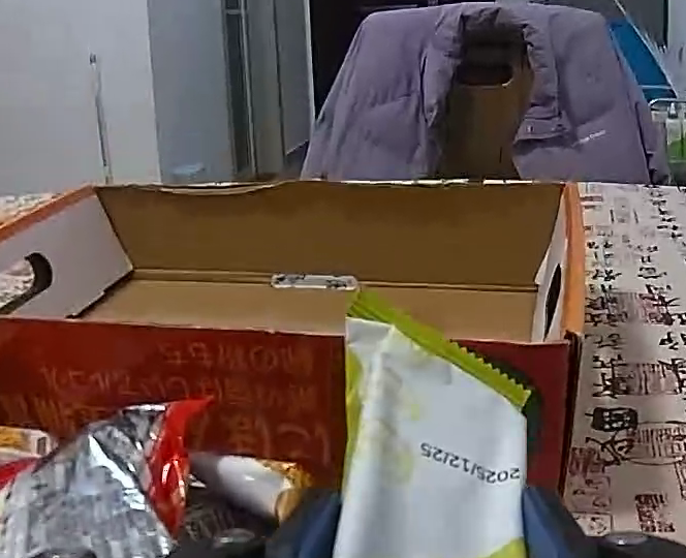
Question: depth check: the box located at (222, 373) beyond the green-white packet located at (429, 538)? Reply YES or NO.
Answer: YES

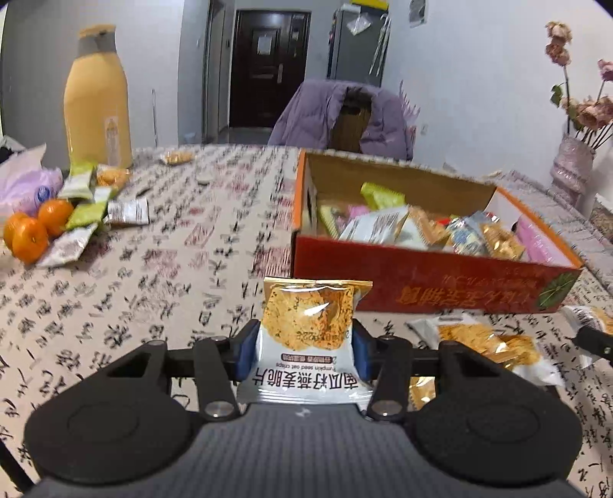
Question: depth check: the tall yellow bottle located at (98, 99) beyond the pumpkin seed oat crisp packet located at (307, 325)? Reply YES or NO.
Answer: YES

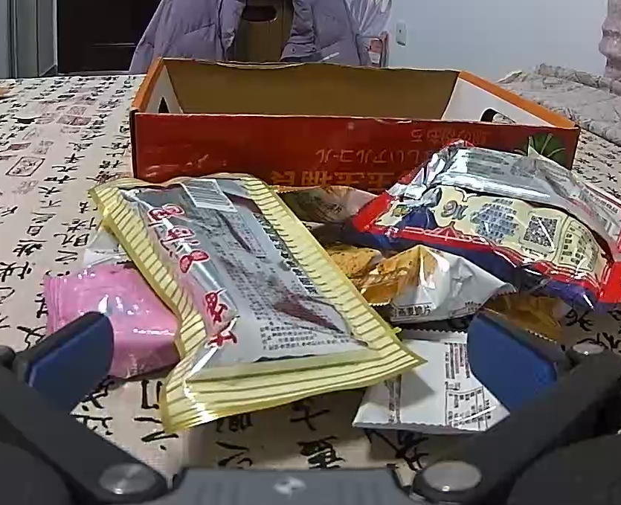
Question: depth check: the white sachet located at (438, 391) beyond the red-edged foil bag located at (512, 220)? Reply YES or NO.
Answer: NO

